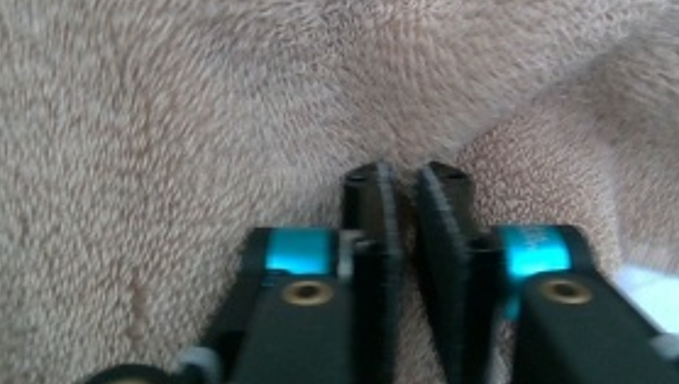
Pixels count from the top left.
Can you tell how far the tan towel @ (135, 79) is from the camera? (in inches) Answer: 4.1 inches
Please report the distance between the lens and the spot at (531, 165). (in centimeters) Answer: 13.3 centimeters
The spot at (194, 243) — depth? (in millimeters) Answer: 105 millimeters
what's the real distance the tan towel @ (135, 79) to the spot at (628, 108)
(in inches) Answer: 4.9 inches
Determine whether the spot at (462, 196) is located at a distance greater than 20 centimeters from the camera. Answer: no
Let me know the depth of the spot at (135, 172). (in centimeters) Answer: 10.3 centimeters
